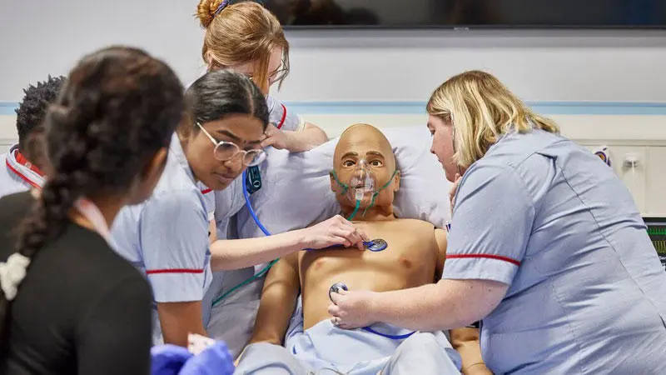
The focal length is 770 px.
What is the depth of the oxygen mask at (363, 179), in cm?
295.9
